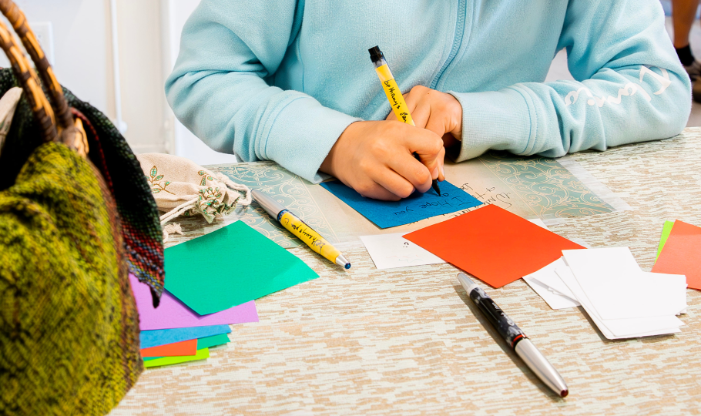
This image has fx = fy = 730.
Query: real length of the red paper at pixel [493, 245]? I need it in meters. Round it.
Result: 0.14
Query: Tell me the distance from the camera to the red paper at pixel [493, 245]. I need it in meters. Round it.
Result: 0.57
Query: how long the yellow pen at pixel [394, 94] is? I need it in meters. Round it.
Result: 0.14
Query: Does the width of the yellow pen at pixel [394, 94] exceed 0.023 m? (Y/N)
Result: N
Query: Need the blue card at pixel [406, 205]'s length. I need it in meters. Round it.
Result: 0.14
